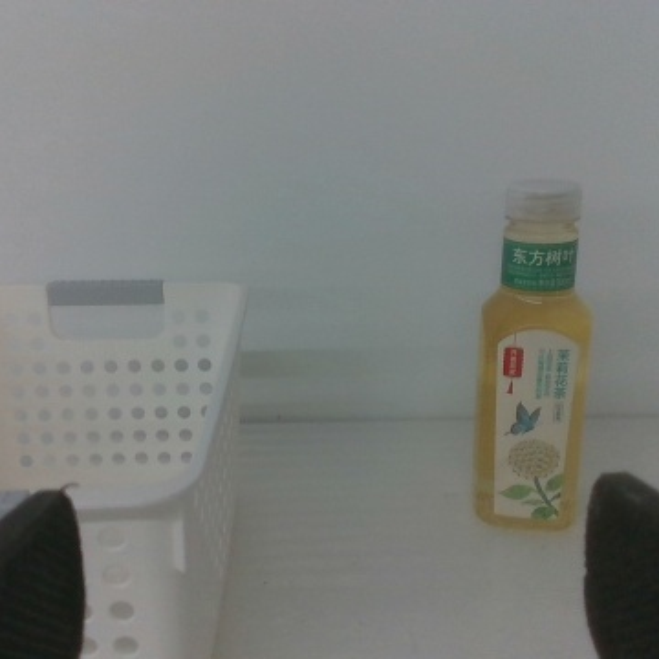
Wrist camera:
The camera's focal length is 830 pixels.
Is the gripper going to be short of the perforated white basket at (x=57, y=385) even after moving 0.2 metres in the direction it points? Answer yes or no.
Yes.

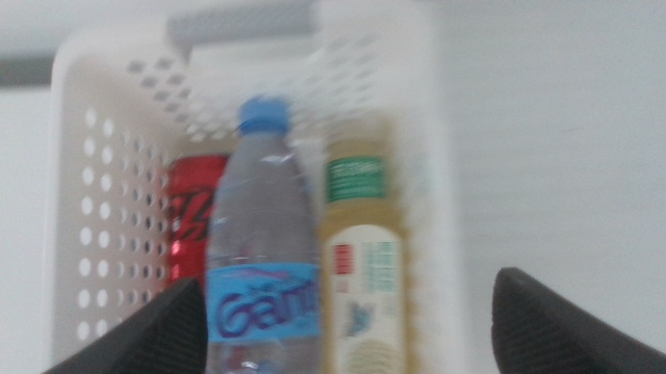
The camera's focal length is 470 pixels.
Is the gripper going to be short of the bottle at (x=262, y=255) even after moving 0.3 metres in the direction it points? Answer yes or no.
No.

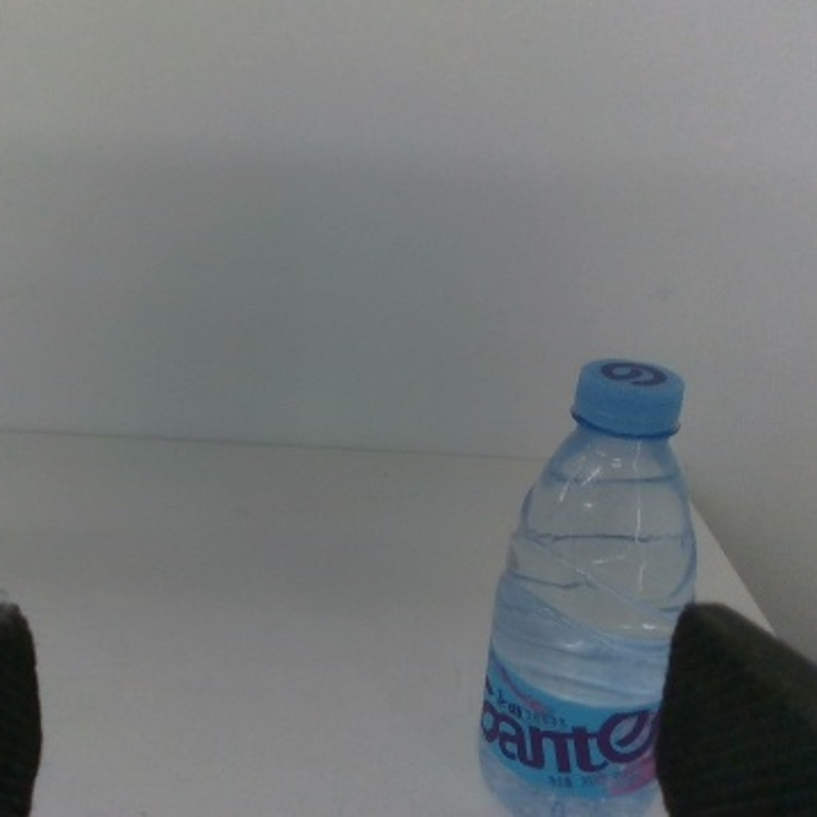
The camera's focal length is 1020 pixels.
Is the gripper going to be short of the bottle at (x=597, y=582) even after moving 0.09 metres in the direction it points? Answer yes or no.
Yes.

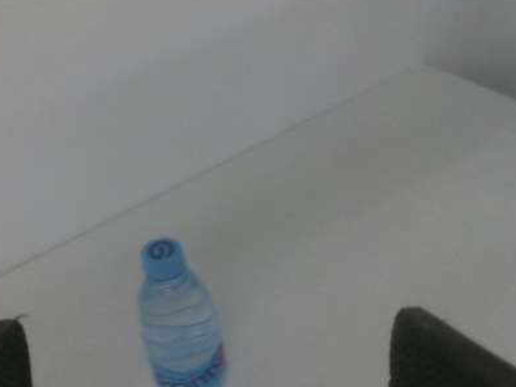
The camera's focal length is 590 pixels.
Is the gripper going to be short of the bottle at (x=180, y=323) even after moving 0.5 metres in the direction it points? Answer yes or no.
No.

